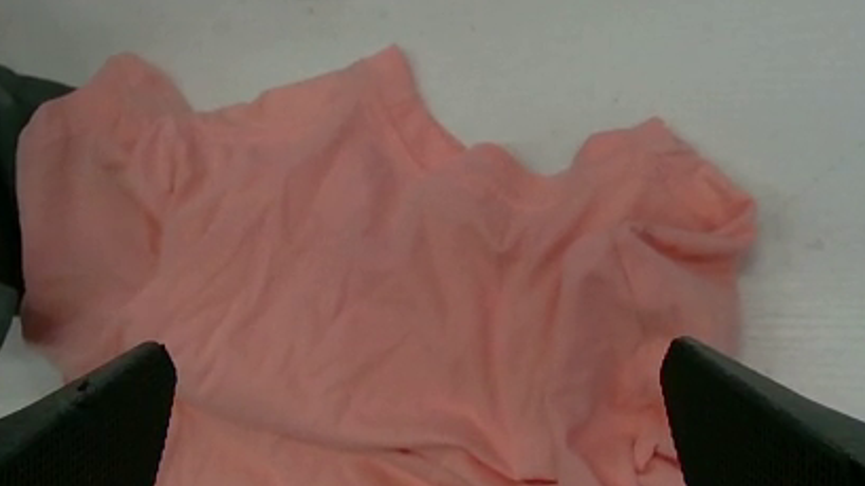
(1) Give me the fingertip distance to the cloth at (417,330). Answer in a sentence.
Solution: From the fingertips, the distance to the cloth at (417,330) comes to 9.6 inches.
